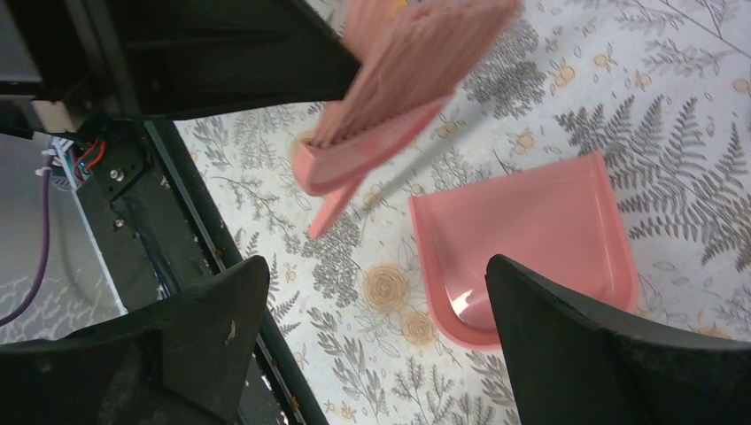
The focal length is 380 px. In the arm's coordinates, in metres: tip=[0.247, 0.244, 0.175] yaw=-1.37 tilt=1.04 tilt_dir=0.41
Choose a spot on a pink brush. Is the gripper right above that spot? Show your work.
Pink brush: at (421, 44)
Spot straight below the gripper: (449, 265)
Gap right in the image ≈ 0.022 m (as if seen from straight overhead; perspective puts the point's pixel left of the landing spot)
Gap up in the image ≈ 0.081 m
Image right, in the arm's axes = (cos(yaw), sin(yaw)) = (cos(-1.37), sin(-1.37)) = (0.199, -0.980)
Image up, in the arm's axes = (-sin(yaw), cos(yaw)) = (0.980, 0.199)
Move = gap right × image right + gap up × image up = 0.022 × (0.199, -0.980) + 0.081 × (0.980, 0.199) = (0.084, -0.005) m
New position = tip + move = (0.247, 0.244) + (0.084, -0.005) = (0.331, 0.239) m
Length of the move = √(0.084² + (-0.005)²) = 0.084 m
Lined up (within 0.02 m)? 0.084 ≥ 0.02, so no
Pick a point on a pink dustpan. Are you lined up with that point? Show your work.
Pink dustpan: at (538, 216)
Spot straight below the gripper: (449, 265)
Gap right in the image ≈ 0.069 m
Gap up in the image ≈ 0.036 m
Image right, in the arm's axes = (cos(yaw), sin(yaw)) = (cos(-1.37), sin(-1.37)) = (0.199, -0.980)
Image up, in the arm's axes = (-sin(yaw), cos(yaw)) = (0.980, 0.199)
Move = gap right × image right + gap up × image up = 0.069 × (0.199, -0.980) + 0.036 × (0.980, 0.199) = (0.049, -0.060) m
New position = tip + move = (0.247, 0.244) + (0.049, -0.060) = (0.296, 0.184) m
Length of the move = √(0.049² + (-0.060)²) = 0.077 m
Lined up (within 0.02 m)? 0.077 ≥ 0.02, so no
